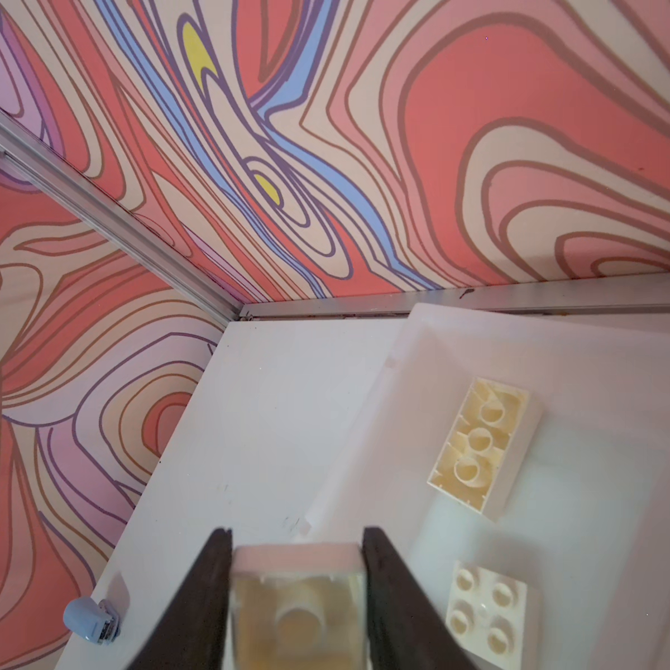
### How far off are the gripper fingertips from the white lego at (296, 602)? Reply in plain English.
The white lego at (296, 602) sits 0.6 in from the gripper's fingertips.

